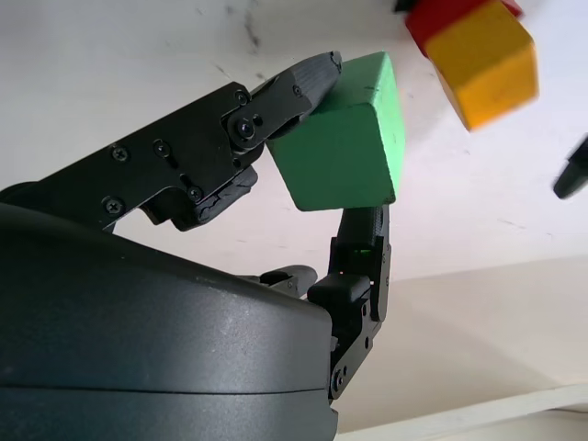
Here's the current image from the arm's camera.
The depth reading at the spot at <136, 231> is 43.2cm.
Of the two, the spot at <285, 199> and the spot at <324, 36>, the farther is the spot at <285, 199>.
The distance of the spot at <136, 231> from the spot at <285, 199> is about 18.3cm.
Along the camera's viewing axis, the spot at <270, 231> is 47.4cm out.
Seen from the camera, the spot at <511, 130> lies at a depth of 37.8cm.
